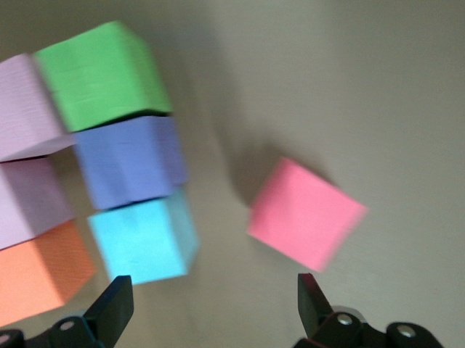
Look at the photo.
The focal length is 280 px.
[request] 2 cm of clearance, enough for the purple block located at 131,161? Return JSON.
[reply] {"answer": false}
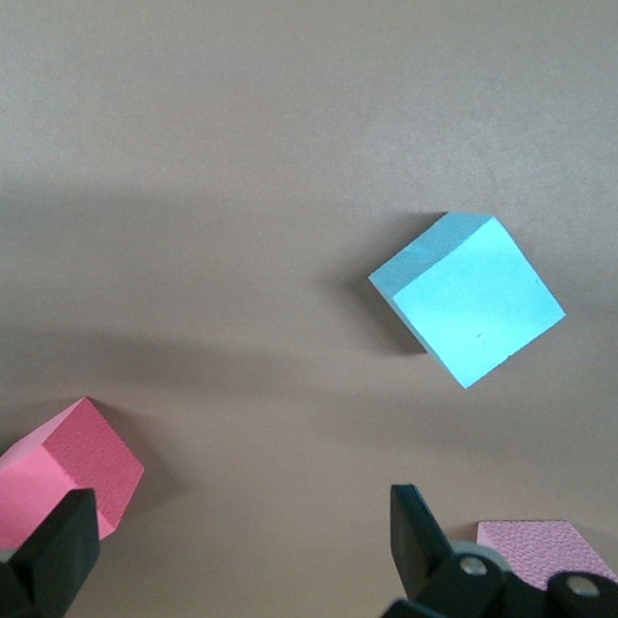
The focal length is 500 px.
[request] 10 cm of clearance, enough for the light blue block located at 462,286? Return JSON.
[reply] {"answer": true}
